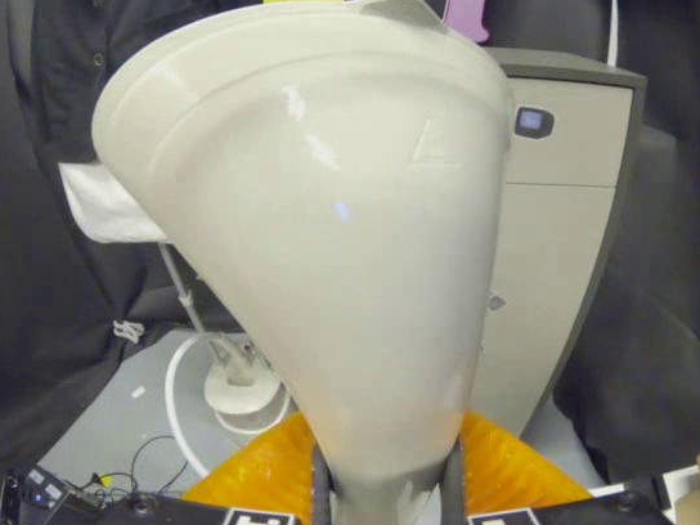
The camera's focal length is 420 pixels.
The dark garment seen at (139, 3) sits 44.4 cm from the camera.
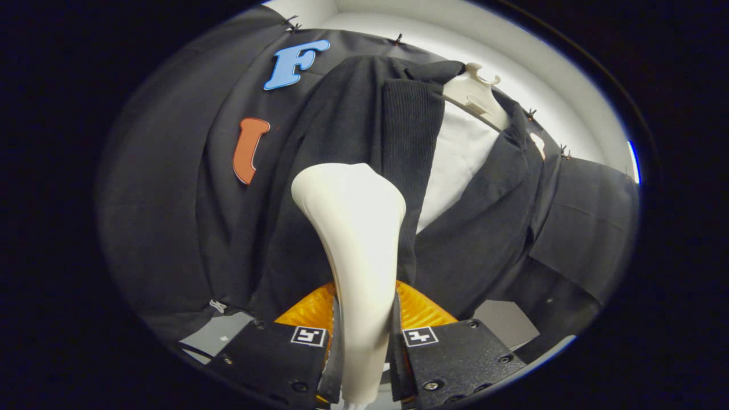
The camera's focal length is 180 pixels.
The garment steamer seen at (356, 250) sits 10.7 cm from the camera.
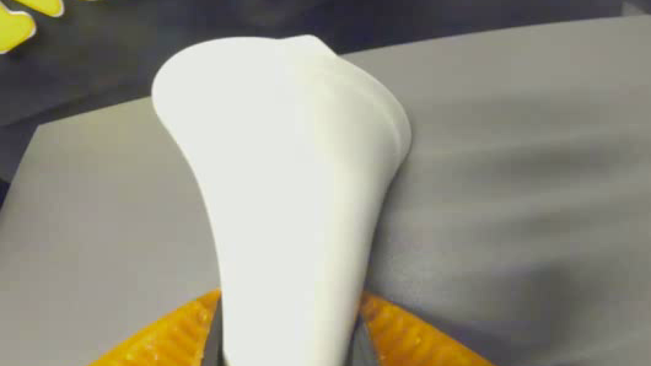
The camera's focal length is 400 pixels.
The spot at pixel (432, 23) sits 59.5 cm from the camera.
